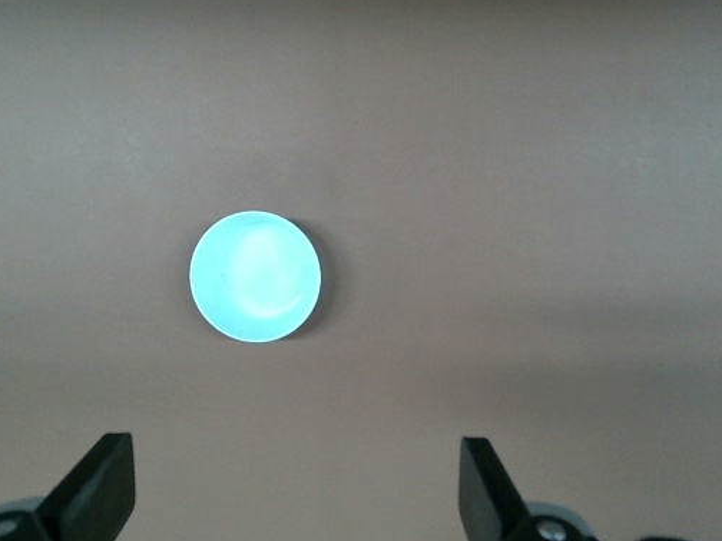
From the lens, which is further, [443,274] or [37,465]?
[37,465]

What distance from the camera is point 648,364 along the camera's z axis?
537 mm

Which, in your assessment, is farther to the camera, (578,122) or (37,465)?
(37,465)

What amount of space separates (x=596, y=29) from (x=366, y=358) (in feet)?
1.236

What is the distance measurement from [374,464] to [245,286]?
0.217m

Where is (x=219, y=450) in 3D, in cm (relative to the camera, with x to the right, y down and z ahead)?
(-14.3, 18.1, 56.1)

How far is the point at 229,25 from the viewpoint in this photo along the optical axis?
519 millimetres

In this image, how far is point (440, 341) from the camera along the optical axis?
0.542 metres

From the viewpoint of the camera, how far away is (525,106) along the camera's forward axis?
517 millimetres

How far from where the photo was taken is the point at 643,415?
1.776 feet

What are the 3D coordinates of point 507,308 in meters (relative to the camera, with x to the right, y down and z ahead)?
(0.139, 0.036, 0.536)

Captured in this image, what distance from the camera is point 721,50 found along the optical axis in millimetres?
506

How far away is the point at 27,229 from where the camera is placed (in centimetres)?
54.6

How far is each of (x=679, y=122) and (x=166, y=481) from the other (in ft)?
1.996

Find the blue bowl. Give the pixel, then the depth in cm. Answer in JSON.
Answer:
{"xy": [255, 275], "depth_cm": 53.9}

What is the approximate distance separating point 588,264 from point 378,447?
268 mm

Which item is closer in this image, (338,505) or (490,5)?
(490,5)

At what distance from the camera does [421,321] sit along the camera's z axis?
0.541 meters
